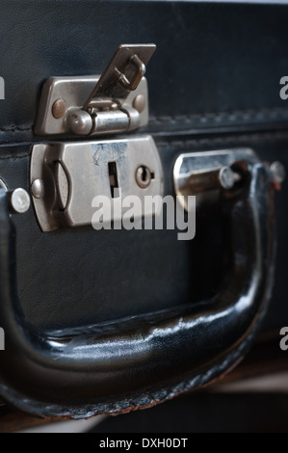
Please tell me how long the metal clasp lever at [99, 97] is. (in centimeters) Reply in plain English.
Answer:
That's around 5.3 centimeters.
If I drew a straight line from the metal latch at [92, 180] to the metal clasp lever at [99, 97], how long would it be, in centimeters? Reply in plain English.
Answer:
Approximately 3.0 centimeters.
